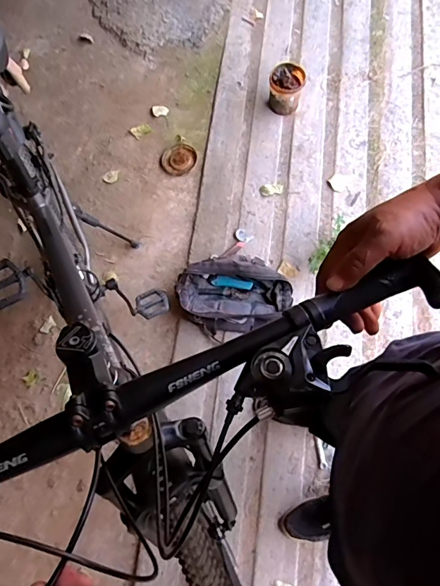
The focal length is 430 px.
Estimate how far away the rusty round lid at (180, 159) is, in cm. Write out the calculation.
Endpoints: (159, 160), (197, 160)
Physical size ≈ 13.7 cm
Size in pixels = 197 - 159 = 38 px
Distance from the camera = focal length · physical size / size in pixels = 430 · 13.7 / 38 = 155.0 cm
